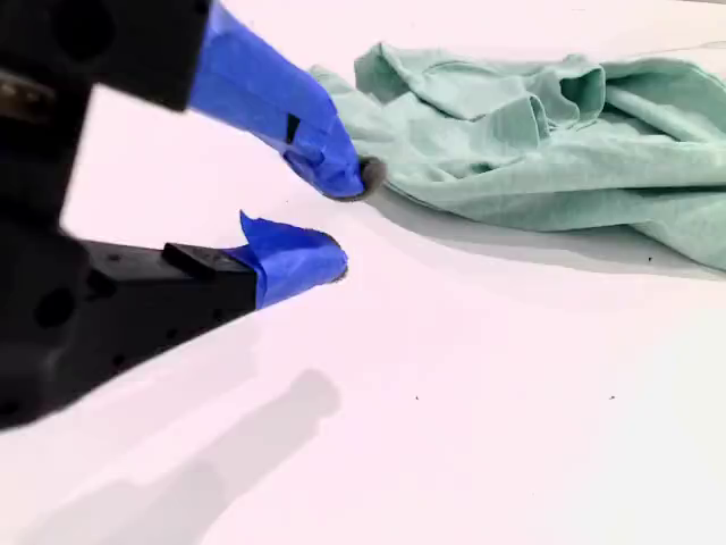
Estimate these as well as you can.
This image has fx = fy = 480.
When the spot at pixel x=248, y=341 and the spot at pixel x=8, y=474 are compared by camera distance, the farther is the spot at pixel x=248, y=341.
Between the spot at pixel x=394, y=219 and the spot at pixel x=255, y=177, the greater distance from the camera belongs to the spot at pixel x=255, y=177.
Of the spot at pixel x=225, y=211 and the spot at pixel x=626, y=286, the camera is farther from the spot at pixel x=225, y=211.
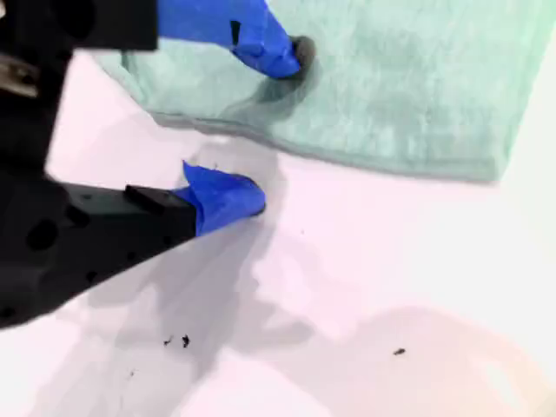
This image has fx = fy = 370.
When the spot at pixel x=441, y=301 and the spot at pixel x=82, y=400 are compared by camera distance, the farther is the spot at pixel x=82, y=400.
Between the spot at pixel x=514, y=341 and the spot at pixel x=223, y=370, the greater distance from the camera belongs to the spot at pixel x=223, y=370.
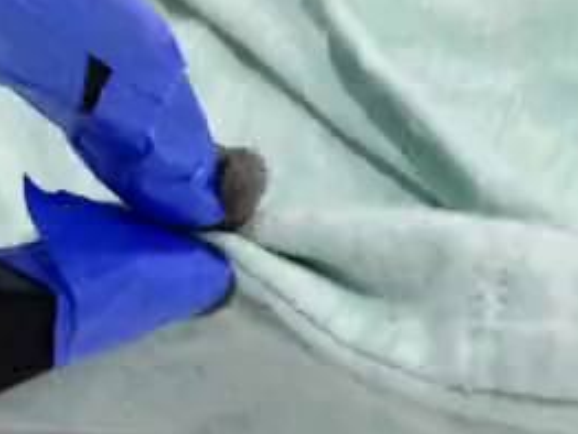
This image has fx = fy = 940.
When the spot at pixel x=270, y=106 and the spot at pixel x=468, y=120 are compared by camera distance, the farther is the spot at pixel x=270, y=106.
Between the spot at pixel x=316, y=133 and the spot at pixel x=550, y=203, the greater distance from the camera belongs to the spot at pixel x=316, y=133.
